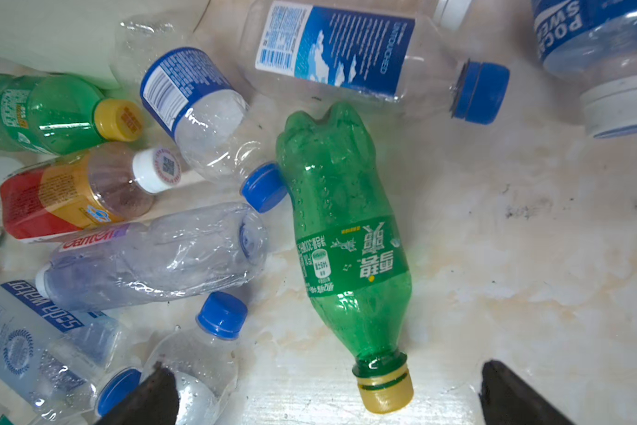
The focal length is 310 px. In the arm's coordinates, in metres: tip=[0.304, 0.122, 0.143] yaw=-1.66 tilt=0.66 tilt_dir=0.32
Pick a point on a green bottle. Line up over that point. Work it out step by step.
Green bottle: pixel (357, 280)
Where the gripper would land: (366, 322)
Gap right in the picture ≈ -0.003 m
Gap up in the picture ≈ 0.022 m
Picture right, in the arm's axes = (cos(yaw), sin(yaw)) = (cos(-1.66), sin(-1.66)) = (-0.089, -0.996)
Picture up, in the arm's axes = (-sin(yaw), cos(yaw)) = (0.996, -0.089)
Move = gap right × picture right + gap up × picture up = -0.003 × (-0.089, -0.996) + 0.022 × (0.996, -0.089) = (0.022, 0.001) m
Target = tip + move = (0.304, 0.122) + (0.022, 0.001) = (0.326, 0.123) m
Distance to move = √(0.022² + 0.001²) = 0.022 m
Lined up to begin with (within 0.02 m)? 0.022 ≥ 0.02, so no
